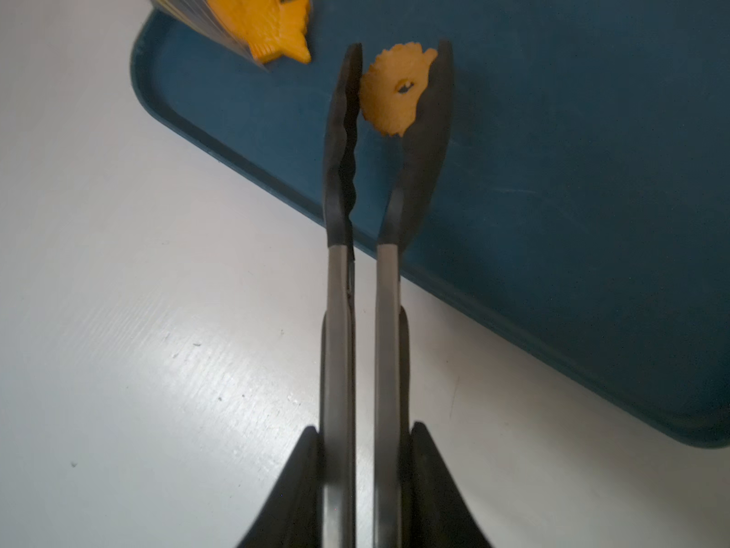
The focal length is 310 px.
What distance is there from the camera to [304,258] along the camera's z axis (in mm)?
177

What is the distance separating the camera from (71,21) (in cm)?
18.5

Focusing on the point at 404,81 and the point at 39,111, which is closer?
the point at 404,81

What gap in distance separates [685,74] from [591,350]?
0.160 m

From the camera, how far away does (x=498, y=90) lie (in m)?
0.178

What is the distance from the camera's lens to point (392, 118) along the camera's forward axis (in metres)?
0.133

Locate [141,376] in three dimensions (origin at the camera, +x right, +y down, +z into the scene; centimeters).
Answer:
(-12.9, 5.5, 17.4)

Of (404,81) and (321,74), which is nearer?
(404,81)

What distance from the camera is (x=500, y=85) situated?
178 millimetres

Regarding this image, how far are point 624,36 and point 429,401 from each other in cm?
22.8

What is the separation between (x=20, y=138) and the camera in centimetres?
18.2

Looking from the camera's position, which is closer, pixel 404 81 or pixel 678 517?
pixel 404 81

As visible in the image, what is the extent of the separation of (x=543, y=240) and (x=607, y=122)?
0.075 m

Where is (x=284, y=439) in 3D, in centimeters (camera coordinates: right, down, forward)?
(-4.5, 8.6, 17.2)

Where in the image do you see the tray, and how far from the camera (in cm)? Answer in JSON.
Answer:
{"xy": [576, 189], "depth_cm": 17.5}

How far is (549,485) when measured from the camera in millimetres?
170

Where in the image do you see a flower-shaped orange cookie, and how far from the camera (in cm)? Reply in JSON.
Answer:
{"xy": [393, 90], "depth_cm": 13.3}

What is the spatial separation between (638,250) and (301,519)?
206mm

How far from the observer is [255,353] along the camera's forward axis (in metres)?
0.175
